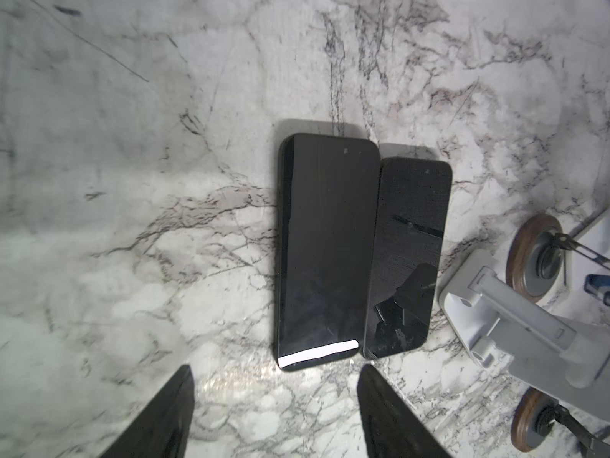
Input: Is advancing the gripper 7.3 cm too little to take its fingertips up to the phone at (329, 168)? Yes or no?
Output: Yes
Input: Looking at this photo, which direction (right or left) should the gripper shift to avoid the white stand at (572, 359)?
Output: Left
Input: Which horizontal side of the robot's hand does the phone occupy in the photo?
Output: Right
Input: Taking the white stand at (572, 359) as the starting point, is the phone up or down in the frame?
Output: Up
